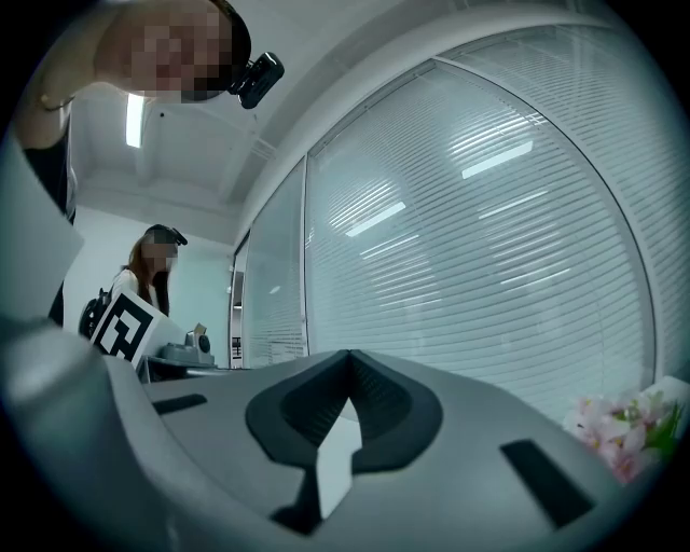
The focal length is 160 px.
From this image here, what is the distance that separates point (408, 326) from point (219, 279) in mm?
2506

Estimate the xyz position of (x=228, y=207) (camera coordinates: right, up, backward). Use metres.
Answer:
(-2.060, 1.120, -2.364)

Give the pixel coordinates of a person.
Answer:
(150,274)

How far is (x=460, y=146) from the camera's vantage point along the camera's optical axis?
366mm

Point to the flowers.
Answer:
[626, 426]

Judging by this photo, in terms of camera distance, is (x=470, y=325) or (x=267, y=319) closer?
(x=470, y=325)

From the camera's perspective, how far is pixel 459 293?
0.335 m

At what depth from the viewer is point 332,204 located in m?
0.715

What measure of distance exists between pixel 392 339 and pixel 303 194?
0.889 meters

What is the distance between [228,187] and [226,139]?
2.644 ft

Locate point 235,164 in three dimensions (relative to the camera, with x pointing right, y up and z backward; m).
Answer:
(-1.599, 1.551, -1.830)

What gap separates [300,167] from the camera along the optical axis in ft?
3.515

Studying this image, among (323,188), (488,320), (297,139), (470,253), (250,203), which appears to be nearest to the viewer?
(488,320)

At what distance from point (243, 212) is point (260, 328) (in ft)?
6.871

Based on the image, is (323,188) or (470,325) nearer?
(470,325)

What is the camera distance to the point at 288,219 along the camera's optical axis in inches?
38.63

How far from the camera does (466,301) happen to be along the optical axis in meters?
0.321

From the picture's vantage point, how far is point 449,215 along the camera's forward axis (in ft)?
1.245

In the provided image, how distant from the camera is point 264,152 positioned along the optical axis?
5.764 feet
